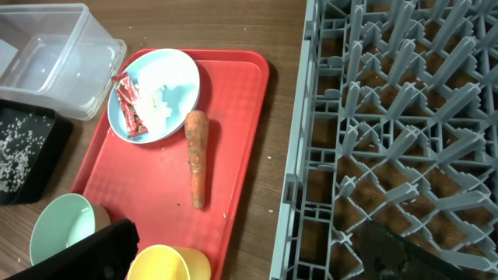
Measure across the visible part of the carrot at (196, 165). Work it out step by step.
True size ≈ 14.3 cm
Edges: (196, 110), (196, 208)
Size in the image = 208 - 110 = 98 px
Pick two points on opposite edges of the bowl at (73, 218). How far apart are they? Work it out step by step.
True size ≈ 11.5 cm
Edges: (30, 240), (95, 204)
Size in the image = √((95 - 30)² + (240 - 204)²) = 74 px
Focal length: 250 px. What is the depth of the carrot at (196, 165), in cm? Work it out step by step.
Distance from the camera = focal length × true size / size in the image = 250 × 14.3 / 98 = 36.5 cm
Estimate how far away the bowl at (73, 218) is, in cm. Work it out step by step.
Distance from the camera = focal length × true size / size in the image = 250 × 11.5 / 74 = 38.9 cm
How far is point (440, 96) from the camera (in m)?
0.32
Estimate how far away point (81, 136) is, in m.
0.48
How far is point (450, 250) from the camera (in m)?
0.26
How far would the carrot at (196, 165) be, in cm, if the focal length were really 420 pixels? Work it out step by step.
Distance from the camera = focal length × true size / size in the image = 420 × 14.3 / 98 = 61.3 cm
